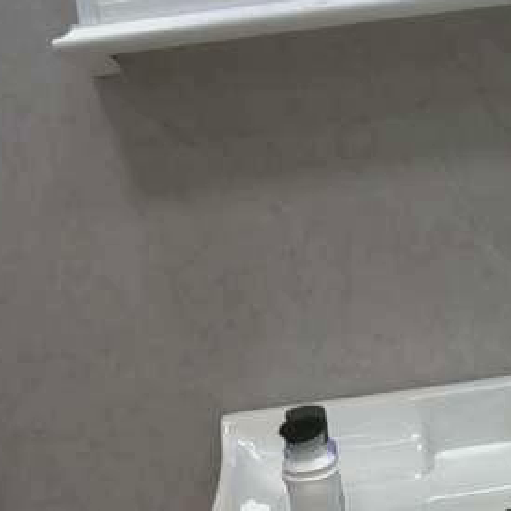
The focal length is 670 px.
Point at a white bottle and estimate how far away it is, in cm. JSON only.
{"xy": [310, 473], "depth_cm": 45.2}
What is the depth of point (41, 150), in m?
0.649
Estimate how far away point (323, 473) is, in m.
0.453
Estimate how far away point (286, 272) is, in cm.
69.0
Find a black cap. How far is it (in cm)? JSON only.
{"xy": [303, 427], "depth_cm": 45.7}
